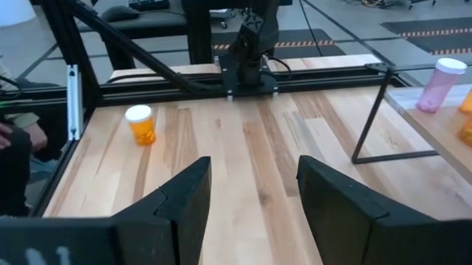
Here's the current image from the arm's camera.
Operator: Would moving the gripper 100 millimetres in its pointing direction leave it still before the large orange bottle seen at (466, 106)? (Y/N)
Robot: Y
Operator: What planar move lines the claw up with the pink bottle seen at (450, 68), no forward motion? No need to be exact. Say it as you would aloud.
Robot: right two hundred twenty-nine millimetres; up thirteen millimetres
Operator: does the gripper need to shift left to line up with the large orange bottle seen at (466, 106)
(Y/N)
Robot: N
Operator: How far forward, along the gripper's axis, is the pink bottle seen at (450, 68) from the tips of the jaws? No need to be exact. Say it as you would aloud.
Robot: one hundred eighty-eight millimetres
